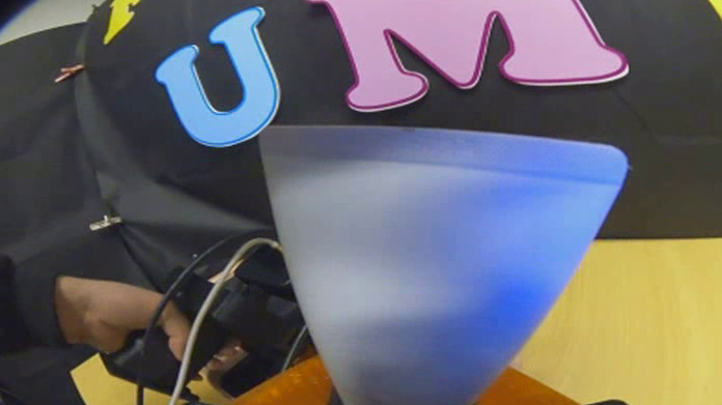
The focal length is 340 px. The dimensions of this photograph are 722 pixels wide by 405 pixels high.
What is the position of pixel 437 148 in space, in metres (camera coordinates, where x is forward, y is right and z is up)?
(0.044, 0.010, 0.009)

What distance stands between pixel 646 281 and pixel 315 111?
552 millimetres

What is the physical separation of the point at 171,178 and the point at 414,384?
0.77 m

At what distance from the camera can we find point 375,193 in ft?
0.16

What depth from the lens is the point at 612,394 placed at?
183 millimetres

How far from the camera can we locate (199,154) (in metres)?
0.62

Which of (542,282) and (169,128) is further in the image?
(169,128)

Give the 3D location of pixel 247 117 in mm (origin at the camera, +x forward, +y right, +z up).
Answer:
(554, -205, 174)

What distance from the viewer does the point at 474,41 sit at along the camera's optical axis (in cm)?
35.1

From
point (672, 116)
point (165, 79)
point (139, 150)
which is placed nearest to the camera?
point (672, 116)

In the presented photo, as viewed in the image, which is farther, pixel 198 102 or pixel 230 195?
pixel 230 195

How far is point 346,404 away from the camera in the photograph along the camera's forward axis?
3.34 inches

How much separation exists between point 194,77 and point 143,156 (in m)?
0.26

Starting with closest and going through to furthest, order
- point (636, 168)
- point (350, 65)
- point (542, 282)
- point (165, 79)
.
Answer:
point (542, 282) → point (636, 168) → point (350, 65) → point (165, 79)

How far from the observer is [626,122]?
30.1 cm

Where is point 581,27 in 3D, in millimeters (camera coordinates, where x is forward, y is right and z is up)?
(275, 248, 246)

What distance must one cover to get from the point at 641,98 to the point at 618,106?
0.04 meters

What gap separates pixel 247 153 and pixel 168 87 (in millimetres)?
243

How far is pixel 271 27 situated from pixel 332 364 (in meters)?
0.56

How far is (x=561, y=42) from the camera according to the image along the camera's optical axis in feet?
0.98

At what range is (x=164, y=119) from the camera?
59.0 cm

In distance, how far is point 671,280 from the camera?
0.27 meters
